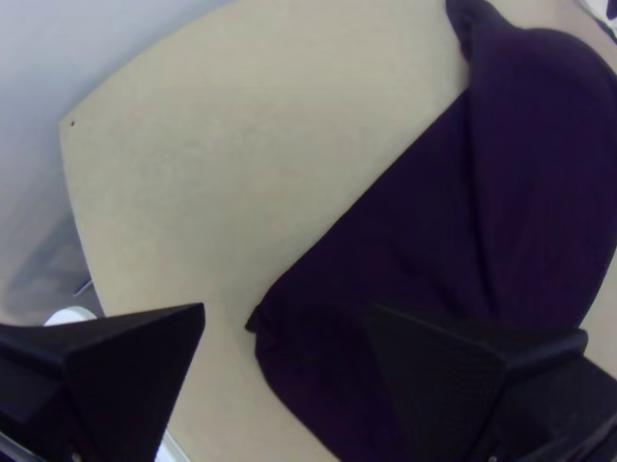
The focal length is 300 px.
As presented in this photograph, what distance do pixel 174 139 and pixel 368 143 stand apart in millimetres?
162

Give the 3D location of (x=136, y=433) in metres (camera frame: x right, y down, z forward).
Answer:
(-0.045, 0.055, 0.055)

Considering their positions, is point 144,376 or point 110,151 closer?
point 144,376

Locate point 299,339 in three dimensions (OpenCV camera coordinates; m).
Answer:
(-0.005, 0.070, 0.182)

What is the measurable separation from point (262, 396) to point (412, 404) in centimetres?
13.9

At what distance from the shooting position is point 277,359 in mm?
181

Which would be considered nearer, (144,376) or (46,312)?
(144,376)

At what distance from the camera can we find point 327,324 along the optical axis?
0.597 feet

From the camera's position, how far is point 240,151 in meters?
0.221

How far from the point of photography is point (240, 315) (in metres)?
0.195

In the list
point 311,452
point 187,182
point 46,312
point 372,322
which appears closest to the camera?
point 372,322

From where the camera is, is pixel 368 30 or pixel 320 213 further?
pixel 368 30

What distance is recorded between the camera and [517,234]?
18.5cm

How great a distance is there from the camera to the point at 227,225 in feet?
0.686

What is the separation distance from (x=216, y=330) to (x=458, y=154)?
21.8cm

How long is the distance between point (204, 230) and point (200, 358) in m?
0.095

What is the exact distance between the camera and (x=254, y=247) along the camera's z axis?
20.4cm

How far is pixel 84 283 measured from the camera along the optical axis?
57.1 cm

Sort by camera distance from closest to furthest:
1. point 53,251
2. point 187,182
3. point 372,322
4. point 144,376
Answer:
point 144,376
point 372,322
point 187,182
point 53,251

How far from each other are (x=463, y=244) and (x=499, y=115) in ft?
0.385

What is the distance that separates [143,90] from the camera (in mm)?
247

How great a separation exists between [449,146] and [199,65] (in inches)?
9.49

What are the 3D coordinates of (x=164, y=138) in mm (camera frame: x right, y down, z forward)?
(-126, -84, 231)
